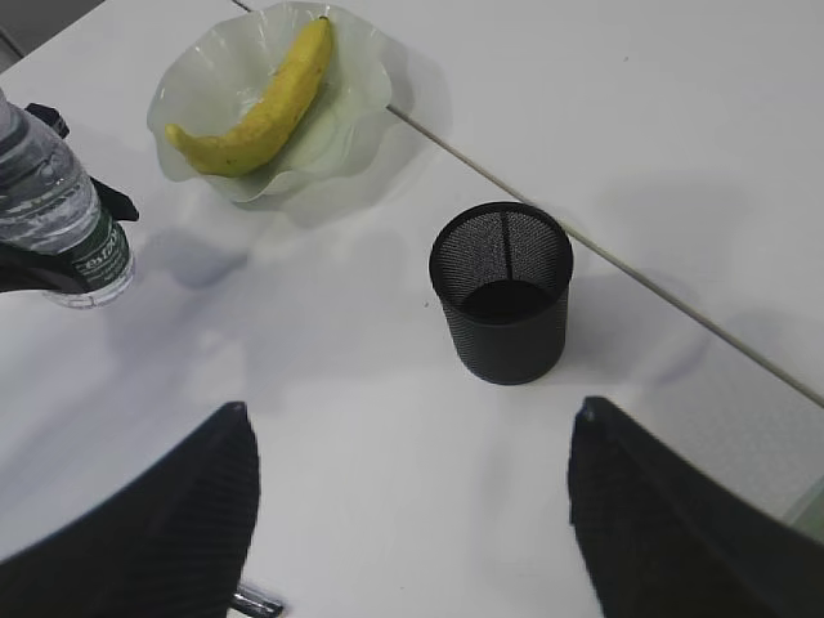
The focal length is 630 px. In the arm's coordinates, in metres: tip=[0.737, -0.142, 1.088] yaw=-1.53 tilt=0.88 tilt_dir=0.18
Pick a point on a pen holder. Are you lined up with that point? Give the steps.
Pen holder: at (502, 290)
Going straight down, the gripper lands at: (486, 533)
Gap right in the picture ≈ 0.024 m
Gap up in the picture ≈ 0.164 m
Picture right, in the arm's axes = (cos(yaw), sin(yaw)) = (cos(-1.53), sin(-1.53)) = (0.041, -0.999)
Picture up, in the arm's axes = (-sin(yaw), cos(yaw)) = (0.999, 0.041)
Move = gap right * picture right + gap up * picture up = 0.024 * (0.041, -0.999) + 0.164 * (0.999, 0.041) = (0.165, -0.017) m
Target = tip + move = (0.737, -0.142) + (0.165, -0.017) = (0.902, -0.159) m
Length of the move = sqrt(0.165^2 + (-0.017)^2) = 0.166 m
Lined up (within 0.02 m)? 0.166 >= 0.02, so no
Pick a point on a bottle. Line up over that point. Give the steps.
Bottle: at (58, 213)
Going straight down, the gripper lands at: (486, 533)
Gap right in the picture ≈ -0.216 m
Gap up in the picture ≈ 0.161 m
Picture right, in the arm's axes = (cos(yaw), sin(yaw)) = (cos(-1.53), sin(-1.53)) = (0.041, -0.999)
Picture up, in the arm's axes = (-sin(yaw), cos(yaw)) = (0.999, 0.041)
Move = gap right * picture right + gap up * picture up = -0.216 * (0.041, -0.999) + 0.161 * (0.999, 0.041) = (0.152, 0.222) m
Target = tip + move = (0.737, -0.142) + (0.152, 0.222) = (0.889, 0.080) m
Length of the move = sqrt(0.152^2 + 0.222^2) = 0.269 m
Lined up already (within 0.02 m)? 0.269 >= 0.02, so no
